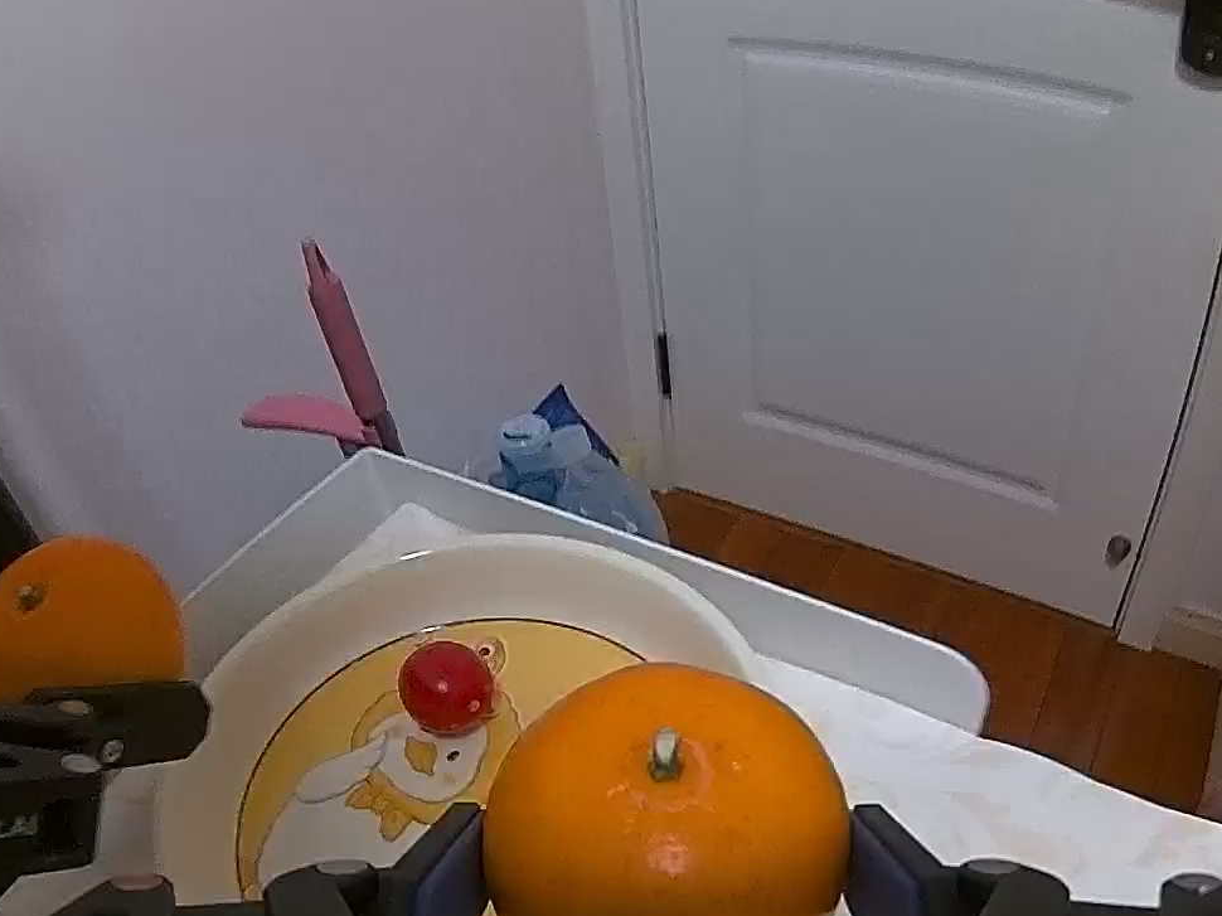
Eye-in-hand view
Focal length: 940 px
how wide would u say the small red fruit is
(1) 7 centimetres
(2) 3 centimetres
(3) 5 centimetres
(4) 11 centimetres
(2)
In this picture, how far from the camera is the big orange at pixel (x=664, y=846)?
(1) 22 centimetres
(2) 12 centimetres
(2)
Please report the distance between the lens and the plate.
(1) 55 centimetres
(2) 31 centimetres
(2)
